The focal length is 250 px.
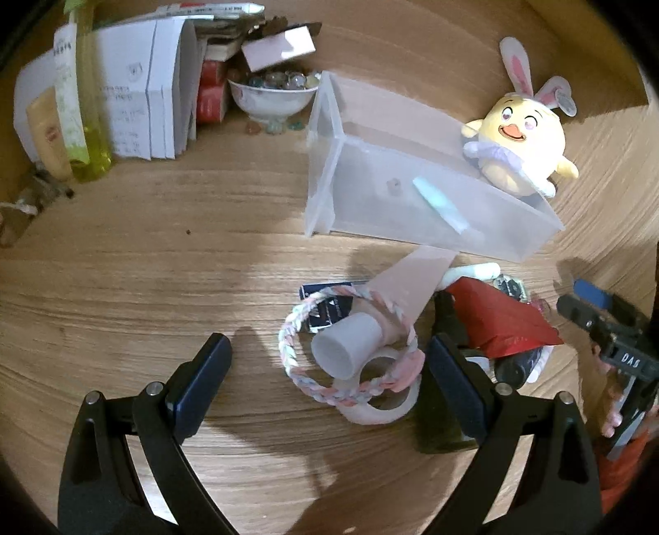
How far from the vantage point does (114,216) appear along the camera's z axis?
5.46 inches

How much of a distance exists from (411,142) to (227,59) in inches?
9.13

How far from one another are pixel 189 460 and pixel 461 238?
0.24 meters

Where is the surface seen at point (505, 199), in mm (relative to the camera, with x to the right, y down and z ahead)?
(131, -49, 149)

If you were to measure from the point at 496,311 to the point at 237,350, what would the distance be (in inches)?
6.20

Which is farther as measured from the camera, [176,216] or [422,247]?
[422,247]

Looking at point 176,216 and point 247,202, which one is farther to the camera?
point 247,202

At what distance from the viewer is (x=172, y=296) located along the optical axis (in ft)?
0.41

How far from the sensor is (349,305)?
142 mm

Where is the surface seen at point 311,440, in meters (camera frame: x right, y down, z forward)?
(-0.008, 0.085, 0.101)

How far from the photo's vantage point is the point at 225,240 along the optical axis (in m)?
0.15

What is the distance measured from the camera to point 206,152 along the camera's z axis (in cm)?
20.1

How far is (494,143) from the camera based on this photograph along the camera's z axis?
0.27 m

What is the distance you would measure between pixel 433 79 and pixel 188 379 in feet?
1.47

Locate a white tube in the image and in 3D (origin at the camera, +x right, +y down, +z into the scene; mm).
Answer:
[349, 345], at (7, 29, 87)

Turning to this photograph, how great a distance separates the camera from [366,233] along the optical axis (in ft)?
0.60

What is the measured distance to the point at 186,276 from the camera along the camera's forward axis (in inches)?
5.23

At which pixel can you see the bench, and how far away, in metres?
[122,267], 0.122 metres

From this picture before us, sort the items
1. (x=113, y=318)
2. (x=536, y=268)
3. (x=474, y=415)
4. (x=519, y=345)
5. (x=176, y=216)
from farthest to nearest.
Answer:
(x=536, y=268)
(x=176, y=216)
(x=519, y=345)
(x=113, y=318)
(x=474, y=415)
